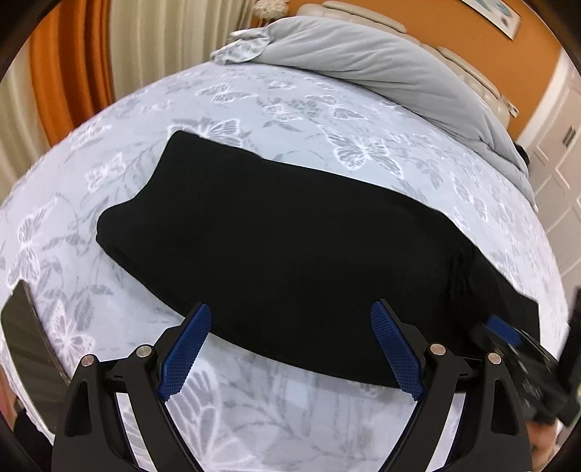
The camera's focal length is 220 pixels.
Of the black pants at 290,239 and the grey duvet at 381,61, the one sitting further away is the grey duvet.
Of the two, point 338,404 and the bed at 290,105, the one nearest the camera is point 338,404.
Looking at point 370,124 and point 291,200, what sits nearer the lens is point 291,200.
